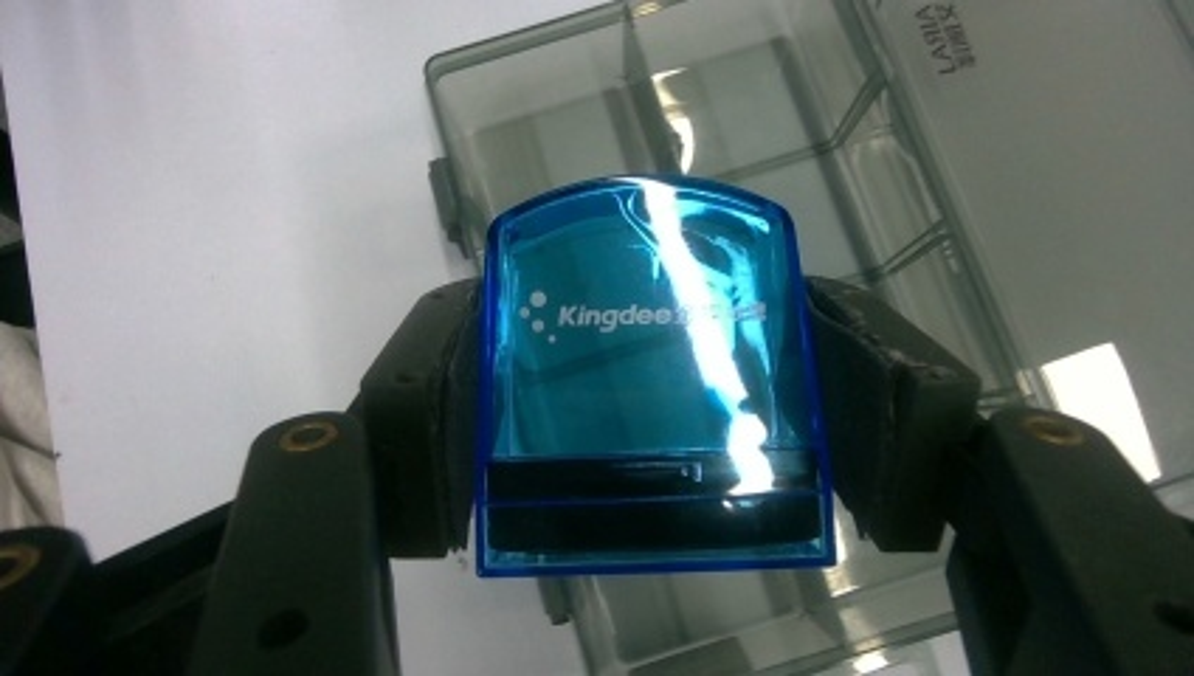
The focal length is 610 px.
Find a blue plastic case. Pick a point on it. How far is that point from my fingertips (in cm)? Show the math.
Where the fingertips would meet: pixel (644, 373), depth ≈ 11.2 cm
Blue plastic case: pixel (651, 460), depth ≈ 8.5 cm
Forward = object depth - fingertip depth = 8.5 - 11.2 = -2.7 cm
Right of the fingertips ≈ -0.1 cm
Down from the fingertips ≈ 1.1 cm
Straight-line distance = √(forward² + right² + down²) = √((-2.7)² + (-0.1)² + 1.1²) = 2.9 cm
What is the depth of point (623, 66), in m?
0.226
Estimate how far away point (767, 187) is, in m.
0.214
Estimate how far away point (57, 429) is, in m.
0.216
